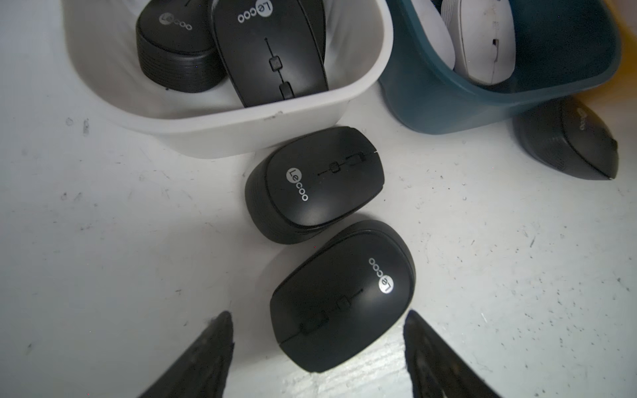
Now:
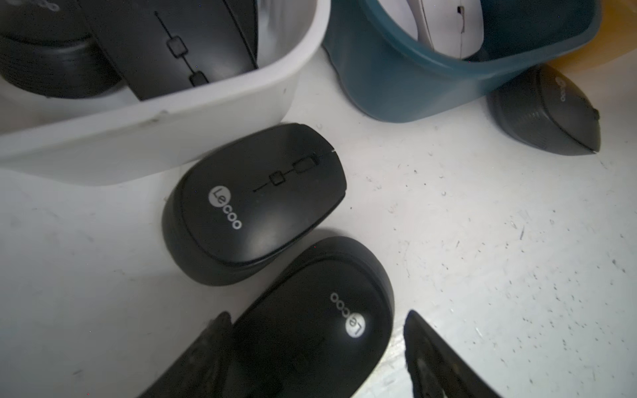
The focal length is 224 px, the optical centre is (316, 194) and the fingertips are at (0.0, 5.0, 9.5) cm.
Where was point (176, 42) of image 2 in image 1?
[275, 60]
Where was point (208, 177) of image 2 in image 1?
[286, 160]
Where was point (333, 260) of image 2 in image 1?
[372, 235]
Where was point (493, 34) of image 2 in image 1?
[524, 65]
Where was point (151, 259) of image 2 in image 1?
[232, 217]
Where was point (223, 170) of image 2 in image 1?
[296, 156]
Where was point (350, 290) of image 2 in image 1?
[384, 258]
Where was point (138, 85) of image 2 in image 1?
[243, 89]
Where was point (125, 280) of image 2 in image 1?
[212, 231]
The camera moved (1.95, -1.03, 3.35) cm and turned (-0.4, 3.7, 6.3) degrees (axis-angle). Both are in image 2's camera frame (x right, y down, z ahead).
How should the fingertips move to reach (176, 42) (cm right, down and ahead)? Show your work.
Same point in image 1: (275, 60)
Lens distortion: small
With the camera's turn undone = (275, 60) rotated by (0.4, -3.7, -6.3) degrees = (245, 62)
Shift in x = 245 - 176 = 69 px
Pixels from centre = 245 - 316 = -71 px
Depth = (focal length * move right - pixels from centre * move ahead) / shift = (224 * 1.95 - (-71) * 3.35) / 69 = (436.8 - (-237.85)) / 69 = 674.65 / 69 = 9.8 cm
Right of the camera ~ -6.1 cm
Down from the camera ~ -6.2 cm
From the fingertips = (right, down, depth) - fingertips = (-6.1, -6.2, 9.8) - (0.0, 5.0, 9.5) = (-6.1, -11.2, 0.3) cm
Between the fingers? no
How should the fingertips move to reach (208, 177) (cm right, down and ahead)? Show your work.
Same point in image 1: (286, 160)
Lens distortion: small
With the camera's turn undone = (286, 160) rotated by (0.4, -3.7, -6.3) degrees = (267, 162)
Shift in x = 267 - 208 = 59 px
Pixels from centre = 267 - 316 = -49 px
Depth = (focal length * move right - pixels from centre * move ahead) / shift = (224 * 1.95 - (-49) * 3.35) / 59 = (436.8 - (-164.15)) / 59 = 600.95 / 59 = 10.2 cm
Right of the camera = (x - centre x) * depth / focal length = (208 - 316) * 10.2 / 224 = -4.9 cm
Down from the camera = (y - centre y) * depth / focal length = (177 - 194) * 10.2 / 224 = -0.8 cm
From the fingertips = (right, down, depth) - fingertips = (-4.9, -0.8, 10.2) - (0.0, 5.0, 9.5) = (-4.9, -5.8, 0.7) cm
Between the fingers? no
